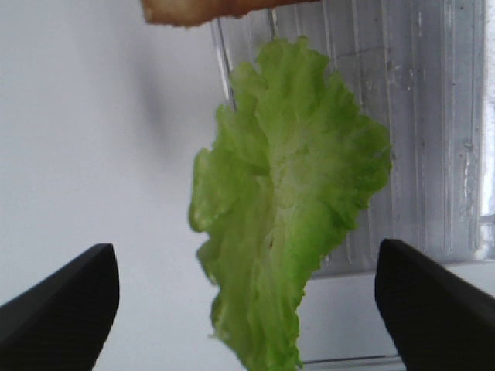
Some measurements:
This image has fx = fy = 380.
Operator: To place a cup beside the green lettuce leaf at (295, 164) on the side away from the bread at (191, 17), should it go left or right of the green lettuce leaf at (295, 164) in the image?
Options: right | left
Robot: right
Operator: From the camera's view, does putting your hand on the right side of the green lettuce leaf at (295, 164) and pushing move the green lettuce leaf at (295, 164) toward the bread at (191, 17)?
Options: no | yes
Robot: yes
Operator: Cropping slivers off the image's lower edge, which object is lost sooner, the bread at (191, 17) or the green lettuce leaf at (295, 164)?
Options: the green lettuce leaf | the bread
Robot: the green lettuce leaf
